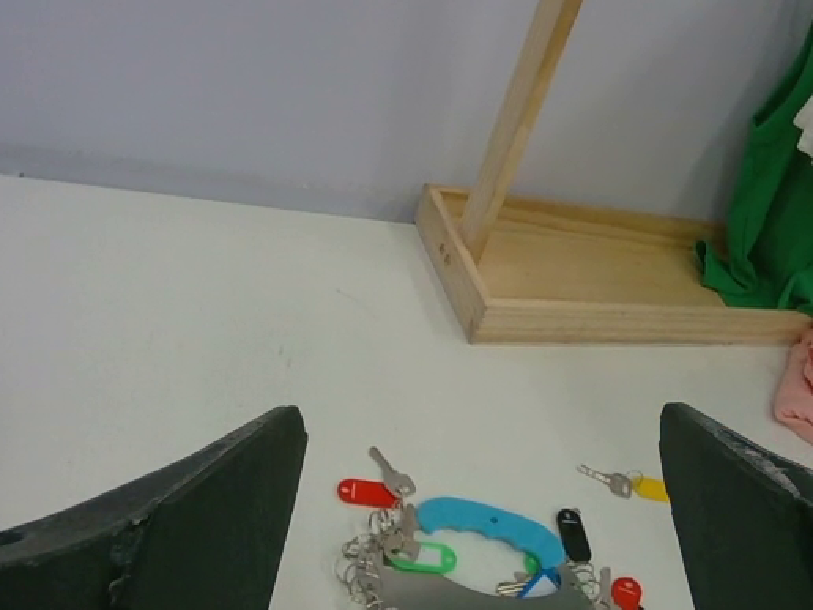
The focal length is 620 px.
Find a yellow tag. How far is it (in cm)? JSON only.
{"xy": [648, 487], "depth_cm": 55.7}
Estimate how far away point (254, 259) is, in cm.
62.2
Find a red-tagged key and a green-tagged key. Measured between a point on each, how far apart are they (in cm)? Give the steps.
Red-tagged key: pixel (355, 490), depth ≈ 45.6 cm
Green-tagged key: pixel (438, 558), depth ≈ 43.6 cm
Gap across the image ≈ 7.7 cm
Depth gap = 45.6 - 43.6 = 2.0 cm
Distance = √(gap across the image² + depth gap²) = √(7.7² + 2.0²) = 8.0 cm
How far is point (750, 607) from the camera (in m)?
0.097
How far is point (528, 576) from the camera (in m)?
0.451
